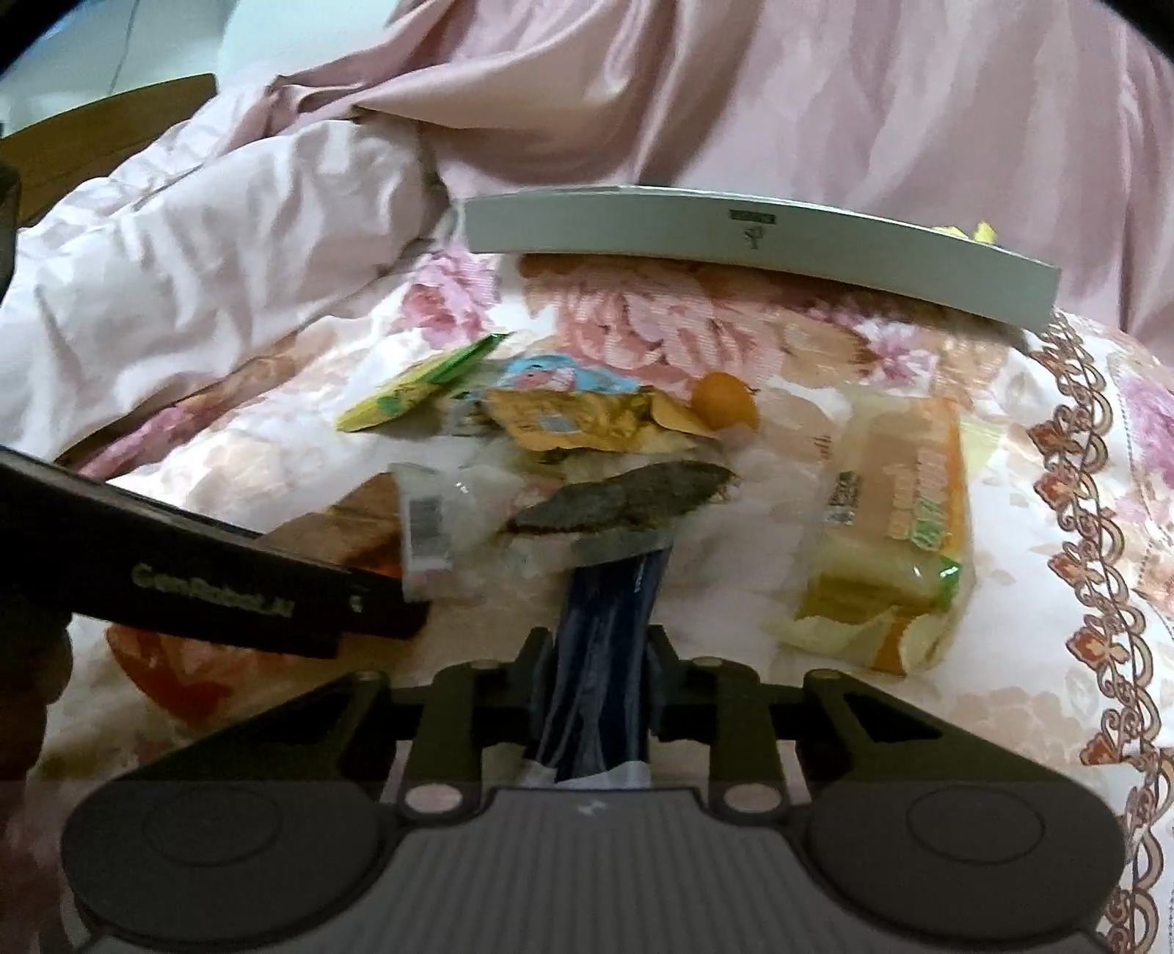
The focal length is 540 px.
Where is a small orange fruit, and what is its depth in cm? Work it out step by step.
Pixel: (723, 402)
Opposite edges: (690, 401), (753, 401)
Size in the image = 753 - 690 = 63 px
True size ≈ 2.9 cm
Distance = focal length · true size / size in the image = 540 · 2.9 / 63 = 24.9 cm
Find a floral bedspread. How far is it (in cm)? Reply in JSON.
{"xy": [1054, 614], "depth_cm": 15.7}
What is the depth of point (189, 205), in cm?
25.5
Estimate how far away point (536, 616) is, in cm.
17.3
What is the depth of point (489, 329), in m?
0.365
